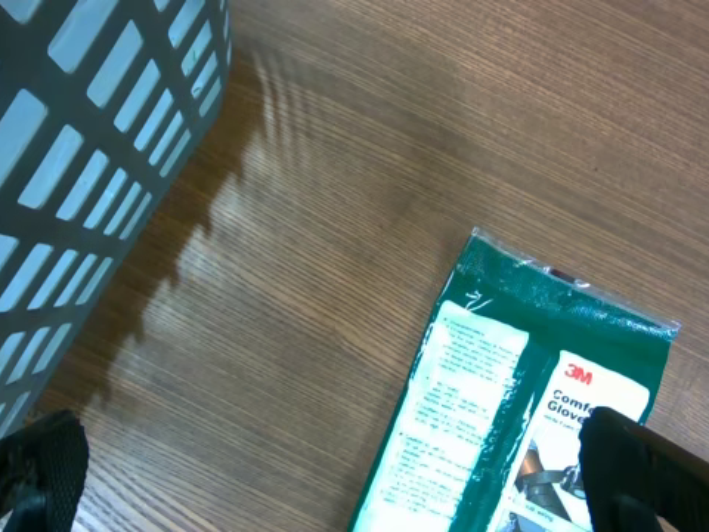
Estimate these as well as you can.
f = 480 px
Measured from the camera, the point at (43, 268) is 16 centimeters away.
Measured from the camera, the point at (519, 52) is 31 centimeters away.
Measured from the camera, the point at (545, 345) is 27 centimeters away.
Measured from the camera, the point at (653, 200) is 30 centimeters away.
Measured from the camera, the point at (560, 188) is 30 centimeters away.
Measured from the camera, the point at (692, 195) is 31 centimeters away.
